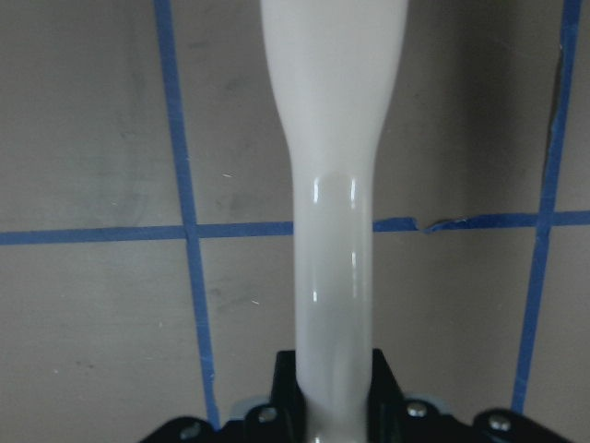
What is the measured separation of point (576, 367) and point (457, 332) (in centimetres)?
9.4

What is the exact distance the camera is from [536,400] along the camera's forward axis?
32.4cm

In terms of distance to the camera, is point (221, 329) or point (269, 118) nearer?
point (269, 118)

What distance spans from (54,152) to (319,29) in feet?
0.807

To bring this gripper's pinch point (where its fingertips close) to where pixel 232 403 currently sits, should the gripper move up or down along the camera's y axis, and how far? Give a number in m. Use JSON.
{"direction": "down", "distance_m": 0.086}

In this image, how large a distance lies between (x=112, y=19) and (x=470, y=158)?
0.770ft

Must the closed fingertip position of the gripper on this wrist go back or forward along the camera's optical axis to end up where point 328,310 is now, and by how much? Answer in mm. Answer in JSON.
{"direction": "back", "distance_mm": 46}

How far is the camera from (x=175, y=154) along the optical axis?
0.914ft

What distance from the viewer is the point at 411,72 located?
256mm

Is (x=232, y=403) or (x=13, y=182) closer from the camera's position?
(x=13, y=182)

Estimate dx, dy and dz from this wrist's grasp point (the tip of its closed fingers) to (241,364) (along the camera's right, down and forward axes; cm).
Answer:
(-5.4, 5.0, 16.7)

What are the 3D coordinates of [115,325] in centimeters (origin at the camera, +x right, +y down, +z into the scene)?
(-13.6, 7.7, 32.2)

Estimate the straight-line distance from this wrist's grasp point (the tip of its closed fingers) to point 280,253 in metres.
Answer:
0.143

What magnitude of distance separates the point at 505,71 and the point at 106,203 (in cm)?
26.7

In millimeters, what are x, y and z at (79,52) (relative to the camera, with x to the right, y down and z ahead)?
(-133, -105, 262)

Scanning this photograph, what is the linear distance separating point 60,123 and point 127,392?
0.211m

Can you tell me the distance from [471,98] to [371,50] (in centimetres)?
18.1

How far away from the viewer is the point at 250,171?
0.280 metres

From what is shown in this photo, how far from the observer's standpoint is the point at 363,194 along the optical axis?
0.372 ft

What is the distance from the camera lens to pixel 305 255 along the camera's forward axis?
0.380 ft

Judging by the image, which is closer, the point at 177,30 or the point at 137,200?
the point at 177,30

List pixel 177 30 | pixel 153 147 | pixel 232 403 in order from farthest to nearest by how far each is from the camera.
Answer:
pixel 232 403, pixel 153 147, pixel 177 30

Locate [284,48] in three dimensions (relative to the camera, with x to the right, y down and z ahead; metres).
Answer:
(-0.003, -0.042, 0.104)

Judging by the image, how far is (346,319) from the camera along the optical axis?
11.5 centimetres

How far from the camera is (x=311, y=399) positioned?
12.0 centimetres

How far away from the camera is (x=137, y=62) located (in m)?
0.262

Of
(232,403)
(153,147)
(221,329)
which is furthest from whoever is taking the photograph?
(232,403)
